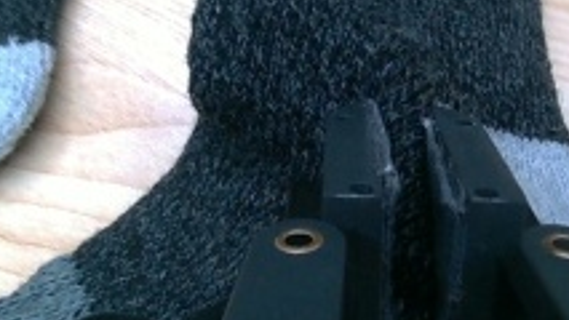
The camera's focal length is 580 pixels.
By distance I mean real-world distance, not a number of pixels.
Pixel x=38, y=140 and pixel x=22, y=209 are 2.0 centimetres apart.
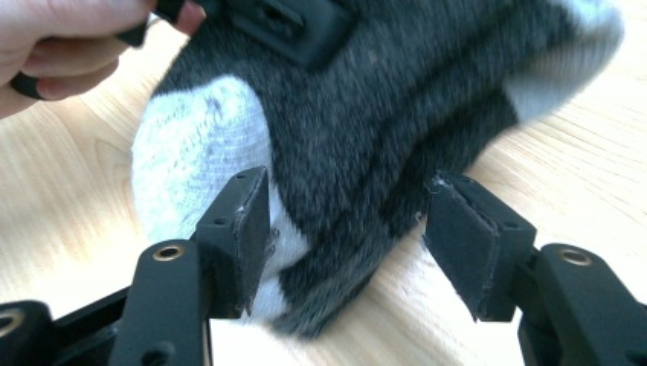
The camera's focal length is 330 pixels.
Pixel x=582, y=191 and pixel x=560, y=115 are 4.5 centimetres apart.
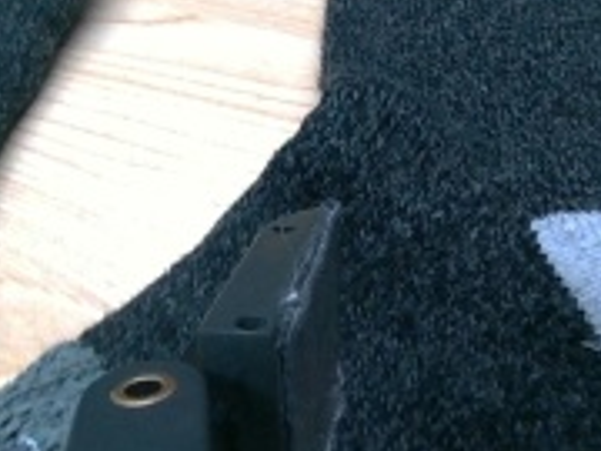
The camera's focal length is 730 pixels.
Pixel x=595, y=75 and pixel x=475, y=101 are 3.3 centimetres apart.
